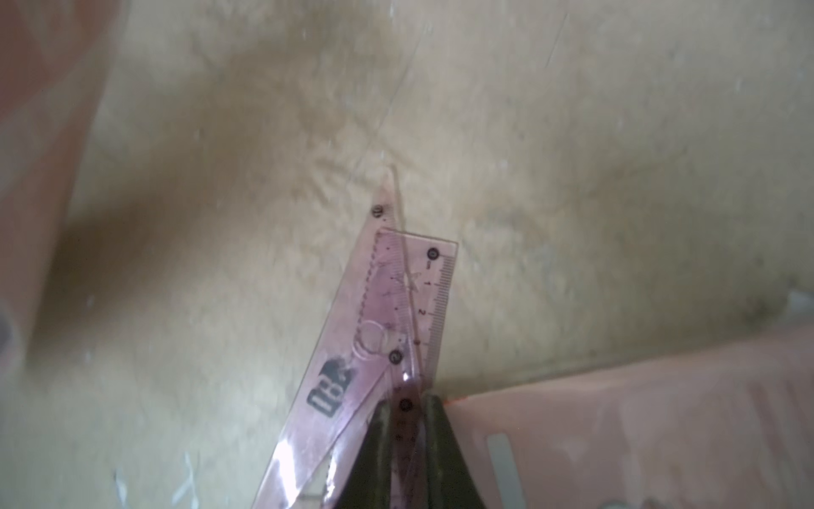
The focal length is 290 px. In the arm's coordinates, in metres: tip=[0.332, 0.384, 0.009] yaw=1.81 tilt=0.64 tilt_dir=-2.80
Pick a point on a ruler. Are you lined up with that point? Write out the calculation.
Ruler: pixel (433, 291)
Where the gripper would land if it went straight down: (406, 416)
Error right in the image ≈ 0.009 m
Error up in the image ≈ 0.039 m
Image right, in the arm's axes = (cos(yaw), sin(yaw)) = (cos(1.81), sin(1.81)) = (-0.237, 0.972)
Image up, in the arm's axes = (-sin(yaw), cos(yaw)) = (-0.972, -0.237)
Move = error right × image right + error up × image up = 0.009 × (-0.237, 0.972) + 0.039 × (-0.972, -0.237) = (-0.040, 0.000) m
Goal = tip + move = (0.332, 0.384) + (-0.040, 0.000) = (0.292, 0.384) m
Distance to move = √((-0.040)² + 0.000²) = 0.040 m
Lined up (within 0.02 m)? 0.040 ≥ 0.02, so no
